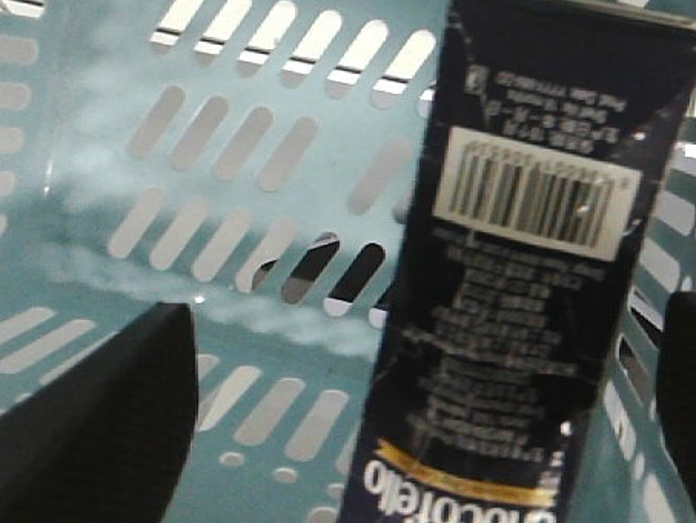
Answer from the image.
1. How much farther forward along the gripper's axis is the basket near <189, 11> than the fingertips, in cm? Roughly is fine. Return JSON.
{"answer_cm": 19}
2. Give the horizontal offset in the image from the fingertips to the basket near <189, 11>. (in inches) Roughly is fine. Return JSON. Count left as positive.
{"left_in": 3}
